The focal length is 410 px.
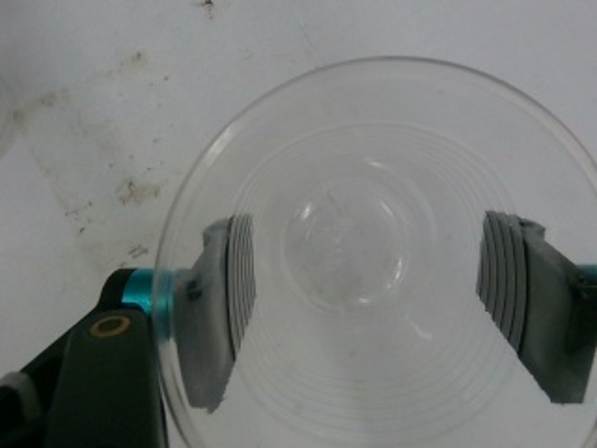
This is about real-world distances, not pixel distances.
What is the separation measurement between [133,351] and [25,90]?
23.0 cm

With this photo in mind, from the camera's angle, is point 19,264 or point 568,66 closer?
point 19,264

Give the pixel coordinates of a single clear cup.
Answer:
[368, 243]

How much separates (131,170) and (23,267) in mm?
69

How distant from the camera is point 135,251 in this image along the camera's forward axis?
207 mm

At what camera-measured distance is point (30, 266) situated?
20.5cm

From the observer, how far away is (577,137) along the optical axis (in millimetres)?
220

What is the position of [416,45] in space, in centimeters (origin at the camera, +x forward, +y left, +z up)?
(23.0, -6.9, 10.3)

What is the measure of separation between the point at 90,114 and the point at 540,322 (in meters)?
0.228

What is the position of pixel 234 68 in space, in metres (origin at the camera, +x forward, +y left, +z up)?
(0.225, 0.035, 0.086)

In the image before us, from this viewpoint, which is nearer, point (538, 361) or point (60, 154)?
point (538, 361)

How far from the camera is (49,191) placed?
0.695 ft

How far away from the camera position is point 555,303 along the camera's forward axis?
0.058 meters

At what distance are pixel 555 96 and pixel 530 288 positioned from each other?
0.692 ft

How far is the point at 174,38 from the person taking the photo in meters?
0.228

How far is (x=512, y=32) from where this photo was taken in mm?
232

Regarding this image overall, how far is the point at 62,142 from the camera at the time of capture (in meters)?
0.216

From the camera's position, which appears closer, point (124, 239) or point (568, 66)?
point (124, 239)
